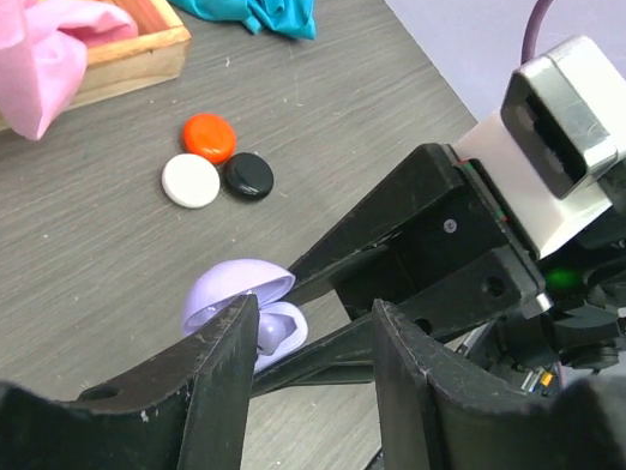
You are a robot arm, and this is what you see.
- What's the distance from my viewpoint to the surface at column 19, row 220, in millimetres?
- Roughly 346 millimetres from the viewpoint.
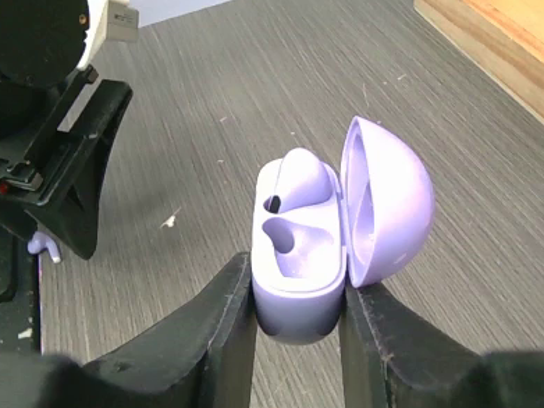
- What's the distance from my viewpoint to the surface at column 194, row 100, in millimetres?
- Roughly 519 millimetres from the viewpoint.
